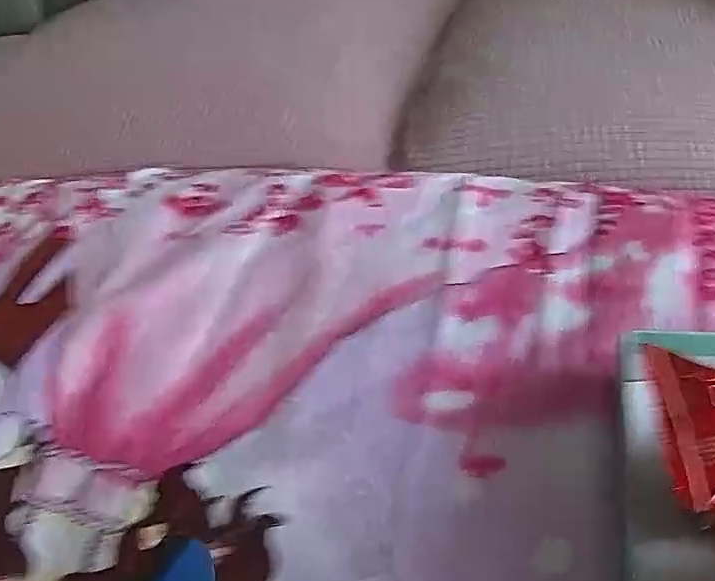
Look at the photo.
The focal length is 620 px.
Question: What distance separates the surface at column 134, row 367 from the camera (mm)? A rough figure will do.
Answer: 285 millimetres

Question: Depth of the surface at column 569, row 126 from the viewer (mm)? A rough figure will do.
Answer: 393 millimetres

Question: the surface at column 379, row 317 further than 600 millimetres from cam
True or false?
Answer: false

Question: Distance from the surface at column 28, row 511 to the surface at column 235, row 129 (mm)? A rough figure will do.
Answer: 321 millimetres

Question: At what distance from the camera does the surface at column 235, row 129 appear (mm)? A rough figure will do.
Answer: 468 millimetres

Question: How far into the scene is the surface at column 473, row 445, counting from the camera (mm)? A rough figure will do.
Answer: 231 millimetres

Question: How far back from the lens is the surface at column 28, row 511 (mm)? A rough figure will do.
Answer: 241 millimetres

Question: Looking at this photo, what's the depth of the surface at column 93, row 353 (mm)? A rough figure will do.
Answer: 292 millimetres

